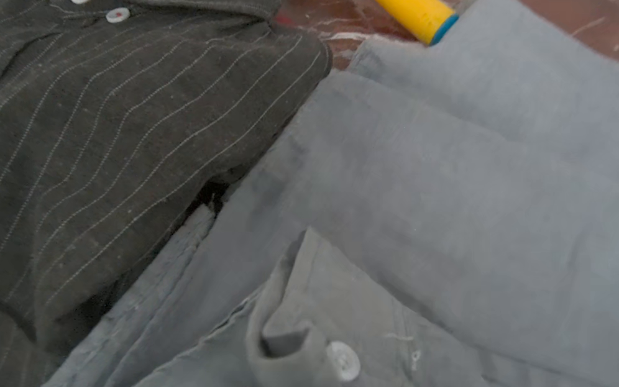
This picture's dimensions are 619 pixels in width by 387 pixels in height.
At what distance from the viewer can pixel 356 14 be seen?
0.30 metres

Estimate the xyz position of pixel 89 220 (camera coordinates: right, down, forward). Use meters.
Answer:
(-0.077, 0.008, 0.144)

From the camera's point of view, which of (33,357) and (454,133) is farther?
(454,133)

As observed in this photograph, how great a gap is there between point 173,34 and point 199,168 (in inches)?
2.77

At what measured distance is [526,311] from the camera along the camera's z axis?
0.19 m

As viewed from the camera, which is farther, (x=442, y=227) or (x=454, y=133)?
(x=454, y=133)

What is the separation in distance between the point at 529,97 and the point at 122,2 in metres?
0.23

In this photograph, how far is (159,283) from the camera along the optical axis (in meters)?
0.16

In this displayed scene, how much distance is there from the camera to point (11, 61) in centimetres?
18.2

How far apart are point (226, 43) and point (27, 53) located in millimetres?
90

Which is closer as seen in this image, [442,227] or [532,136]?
[442,227]

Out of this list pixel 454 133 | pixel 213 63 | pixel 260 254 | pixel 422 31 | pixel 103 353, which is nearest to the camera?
pixel 103 353

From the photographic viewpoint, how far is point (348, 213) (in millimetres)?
212

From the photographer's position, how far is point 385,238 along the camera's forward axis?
20.7cm

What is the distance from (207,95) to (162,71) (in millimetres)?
20

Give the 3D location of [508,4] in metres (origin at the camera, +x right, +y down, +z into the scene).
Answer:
(0.125, -0.113, 0.264)

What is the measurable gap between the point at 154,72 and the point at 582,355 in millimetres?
209

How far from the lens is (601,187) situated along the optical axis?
0.23 m

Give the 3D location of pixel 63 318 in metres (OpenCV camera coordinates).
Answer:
(-0.078, 0.036, 0.132)

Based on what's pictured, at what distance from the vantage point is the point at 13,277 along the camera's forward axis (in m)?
0.16

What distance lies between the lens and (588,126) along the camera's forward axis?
24.6cm

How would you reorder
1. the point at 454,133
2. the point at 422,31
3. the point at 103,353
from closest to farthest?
1. the point at 103,353
2. the point at 454,133
3. the point at 422,31

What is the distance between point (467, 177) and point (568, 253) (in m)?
0.06
